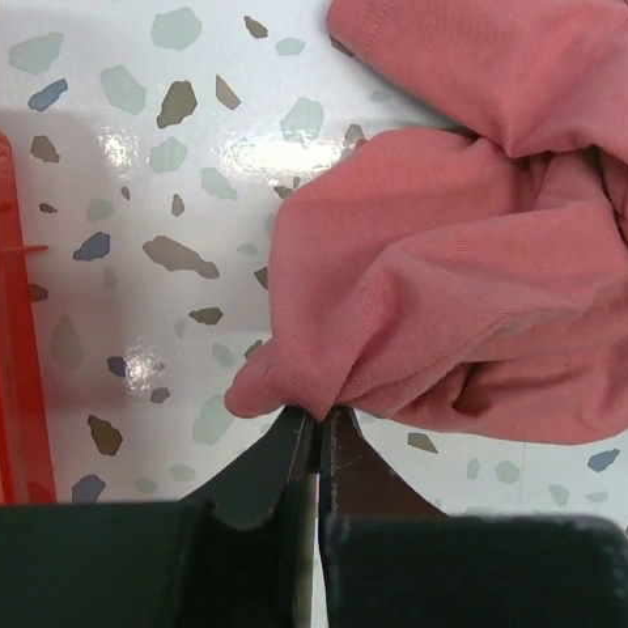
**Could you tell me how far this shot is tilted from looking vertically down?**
13 deg

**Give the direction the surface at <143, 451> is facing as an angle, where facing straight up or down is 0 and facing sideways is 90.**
0 deg

